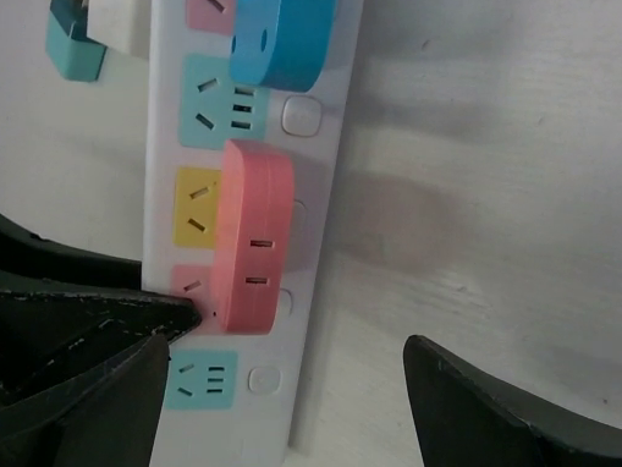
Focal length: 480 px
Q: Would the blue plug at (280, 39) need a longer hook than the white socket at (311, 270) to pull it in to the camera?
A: no
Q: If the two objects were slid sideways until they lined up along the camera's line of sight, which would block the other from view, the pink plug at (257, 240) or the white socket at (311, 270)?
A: the pink plug
